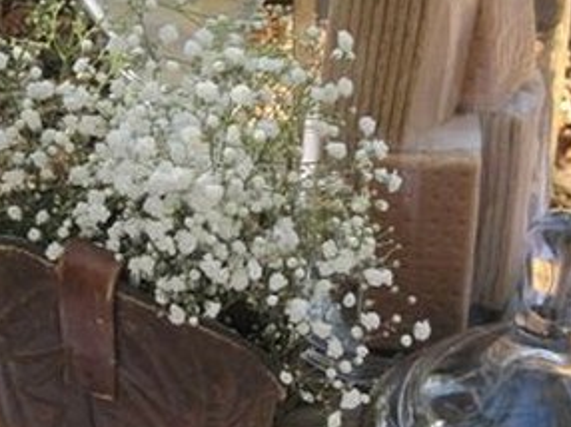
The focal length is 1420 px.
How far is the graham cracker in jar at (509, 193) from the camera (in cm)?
88.3
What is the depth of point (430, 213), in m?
0.846
